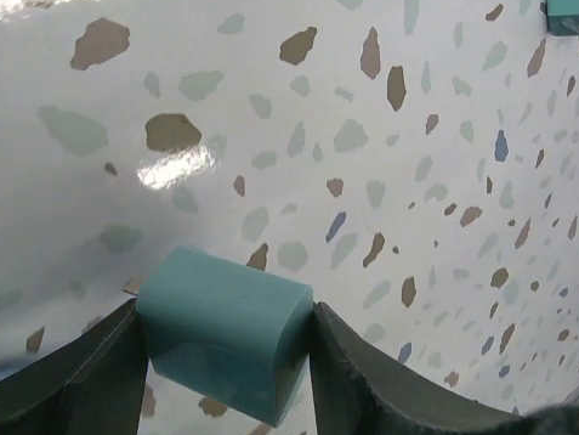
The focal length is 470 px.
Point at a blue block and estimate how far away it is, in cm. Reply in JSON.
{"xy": [223, 322], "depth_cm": 12.0}
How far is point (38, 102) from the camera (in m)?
0.14
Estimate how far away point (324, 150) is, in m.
0.21
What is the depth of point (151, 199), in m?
0.17
